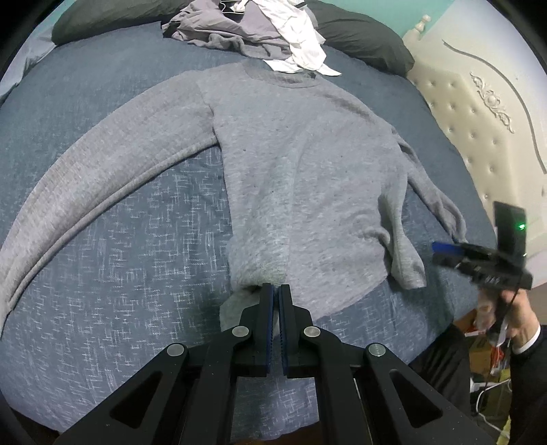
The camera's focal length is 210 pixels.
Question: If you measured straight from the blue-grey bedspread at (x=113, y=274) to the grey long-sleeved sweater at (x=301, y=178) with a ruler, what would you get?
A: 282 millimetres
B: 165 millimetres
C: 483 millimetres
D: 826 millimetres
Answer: A

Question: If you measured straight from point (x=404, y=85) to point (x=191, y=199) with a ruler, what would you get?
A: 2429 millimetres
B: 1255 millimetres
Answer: B

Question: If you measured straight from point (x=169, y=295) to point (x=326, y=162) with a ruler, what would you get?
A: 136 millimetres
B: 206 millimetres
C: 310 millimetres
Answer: C

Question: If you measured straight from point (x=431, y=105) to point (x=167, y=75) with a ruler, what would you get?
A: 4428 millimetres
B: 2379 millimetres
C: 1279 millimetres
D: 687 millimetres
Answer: C

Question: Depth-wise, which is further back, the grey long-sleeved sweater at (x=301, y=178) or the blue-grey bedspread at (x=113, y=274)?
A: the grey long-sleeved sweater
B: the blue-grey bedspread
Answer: A

